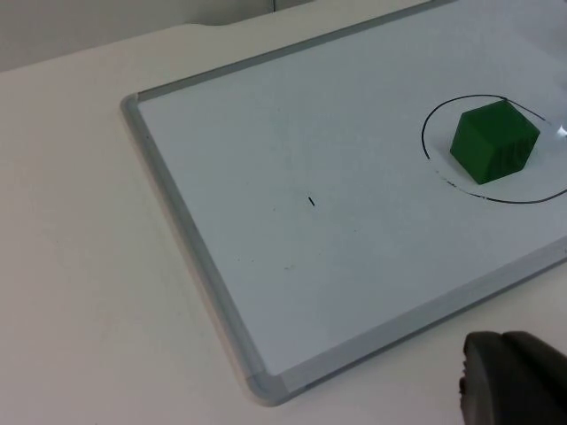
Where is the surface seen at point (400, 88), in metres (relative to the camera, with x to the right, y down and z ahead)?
(0.125, -0.147, 0.603)

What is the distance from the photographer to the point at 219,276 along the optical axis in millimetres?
455

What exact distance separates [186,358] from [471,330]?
0.217m

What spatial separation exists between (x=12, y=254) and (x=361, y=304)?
1.003ft

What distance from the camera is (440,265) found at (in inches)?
17.81

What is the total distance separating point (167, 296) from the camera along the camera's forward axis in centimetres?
44.7

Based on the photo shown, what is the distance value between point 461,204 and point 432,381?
17.3 centimetres

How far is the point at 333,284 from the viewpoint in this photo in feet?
1.461

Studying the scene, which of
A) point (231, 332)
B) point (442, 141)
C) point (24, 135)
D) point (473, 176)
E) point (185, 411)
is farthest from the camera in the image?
point (24, 135)

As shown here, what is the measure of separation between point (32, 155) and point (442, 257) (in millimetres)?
418

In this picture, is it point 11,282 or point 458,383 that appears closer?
point 458,383

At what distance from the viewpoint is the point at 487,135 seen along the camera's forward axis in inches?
18.75

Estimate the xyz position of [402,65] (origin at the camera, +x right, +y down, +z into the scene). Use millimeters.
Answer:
(134, -182, 632)

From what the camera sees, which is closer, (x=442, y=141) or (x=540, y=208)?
(x=540, y=208)

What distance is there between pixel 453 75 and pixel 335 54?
0.139m

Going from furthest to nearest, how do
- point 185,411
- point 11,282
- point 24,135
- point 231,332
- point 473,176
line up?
point 24,135 > point 473,176 > point 11,282 > point 231,332 > point 185,411

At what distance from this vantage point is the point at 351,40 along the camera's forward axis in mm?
669

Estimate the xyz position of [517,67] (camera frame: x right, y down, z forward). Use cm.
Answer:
(26.0, -17.4, 61.8)

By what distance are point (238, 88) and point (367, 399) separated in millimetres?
379

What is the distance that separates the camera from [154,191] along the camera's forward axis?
0.523 meters

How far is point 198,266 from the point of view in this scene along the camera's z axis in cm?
46.3

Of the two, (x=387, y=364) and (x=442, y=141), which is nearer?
(x=387, y=364)

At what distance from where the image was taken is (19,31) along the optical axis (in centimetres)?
64.4
